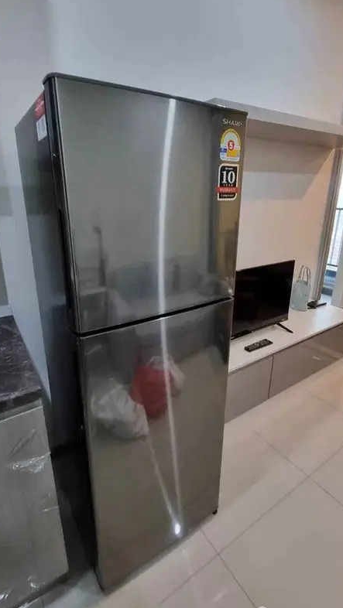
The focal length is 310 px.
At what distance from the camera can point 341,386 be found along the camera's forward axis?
8.16 ft

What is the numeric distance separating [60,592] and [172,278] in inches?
51.1

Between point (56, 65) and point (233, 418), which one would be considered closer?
point (56, 65)

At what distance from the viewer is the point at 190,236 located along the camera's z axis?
0.96m

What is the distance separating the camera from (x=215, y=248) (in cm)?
103

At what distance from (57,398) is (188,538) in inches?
33.8

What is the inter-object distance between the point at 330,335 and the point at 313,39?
83.4 inches

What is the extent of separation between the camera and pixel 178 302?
3.29ft

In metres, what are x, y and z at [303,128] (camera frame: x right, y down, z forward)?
(0.76, -1.01, 1.72)

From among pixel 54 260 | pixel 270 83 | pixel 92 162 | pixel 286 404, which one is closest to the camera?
pixel 92 162

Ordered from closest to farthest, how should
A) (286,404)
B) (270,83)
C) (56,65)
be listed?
1. (56,65)
2. (270,83)
3. (286,404)

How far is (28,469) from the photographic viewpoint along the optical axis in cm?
95

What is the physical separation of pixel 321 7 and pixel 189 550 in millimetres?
3226

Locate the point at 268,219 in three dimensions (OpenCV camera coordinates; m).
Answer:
(0.73, -0.65, 2.32)

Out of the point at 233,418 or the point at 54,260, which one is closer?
the point at 54,260

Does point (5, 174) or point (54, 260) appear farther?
point (5, 174)

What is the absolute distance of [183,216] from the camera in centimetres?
92

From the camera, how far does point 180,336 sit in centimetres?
104

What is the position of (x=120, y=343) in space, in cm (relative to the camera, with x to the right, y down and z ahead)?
(-15, 11, 91)

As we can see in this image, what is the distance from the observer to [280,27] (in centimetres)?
181

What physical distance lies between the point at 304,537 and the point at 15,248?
72.3 inches

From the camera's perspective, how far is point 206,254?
1014 mm

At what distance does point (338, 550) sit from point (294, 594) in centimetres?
29
